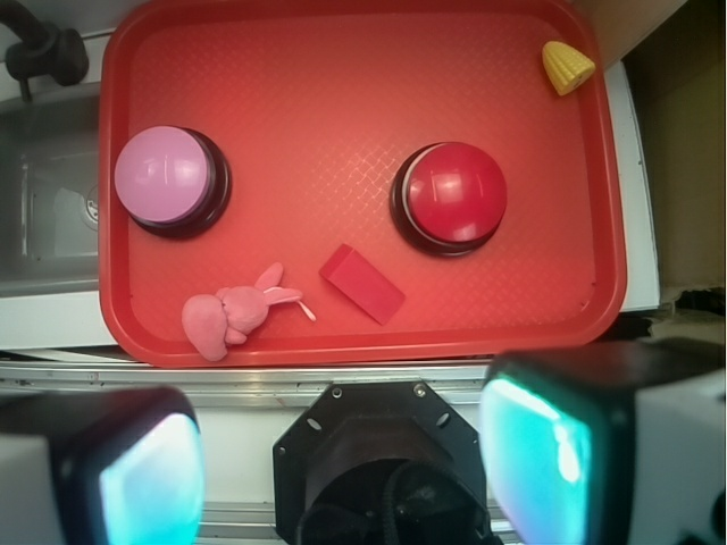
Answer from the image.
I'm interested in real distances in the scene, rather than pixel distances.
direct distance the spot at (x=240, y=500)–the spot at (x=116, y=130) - 32 centimeters.
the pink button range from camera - 27 centimeters.
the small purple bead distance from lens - Not in the image.
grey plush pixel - Not in the image.
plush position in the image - (x=231, y=315)
